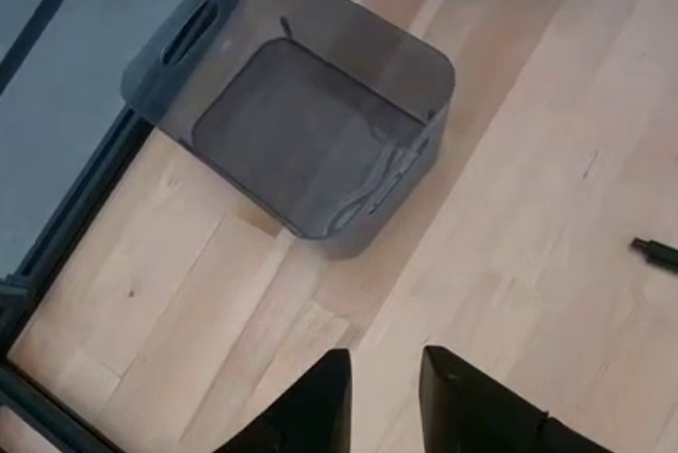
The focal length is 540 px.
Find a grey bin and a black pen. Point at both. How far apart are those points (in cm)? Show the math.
Grey bin: pixel (298, 91), depth ≈ 42.1 cm
Black pen: pixel (665, 258), depth ≈ 33.4 cm
Offset in the image plane ≈ 27.0 cm
Depth offset = 42.1 - 33.4 = 8.7 cm
Total distance = √(offset in the image plane² + depth offset²) = √(27.0² + 8.7²) = 28.4 cm
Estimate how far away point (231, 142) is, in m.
0.422
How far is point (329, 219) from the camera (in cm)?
39.3
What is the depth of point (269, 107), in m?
0.423
